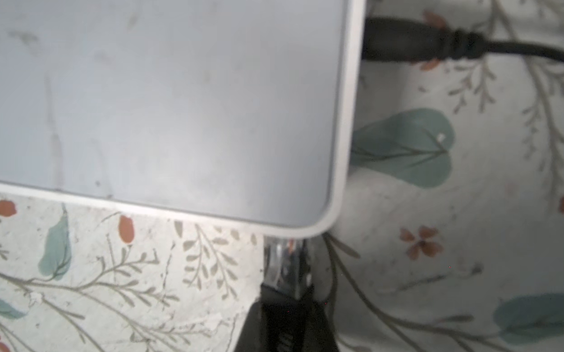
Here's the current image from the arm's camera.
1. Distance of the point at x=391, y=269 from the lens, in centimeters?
9.0cm
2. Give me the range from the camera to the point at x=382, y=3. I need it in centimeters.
6.8cm
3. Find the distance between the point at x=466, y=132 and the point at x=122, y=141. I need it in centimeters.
8.3cm
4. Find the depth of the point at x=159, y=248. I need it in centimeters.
10.5cm
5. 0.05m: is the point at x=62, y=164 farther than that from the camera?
Yes
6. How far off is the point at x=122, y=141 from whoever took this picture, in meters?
0.071m
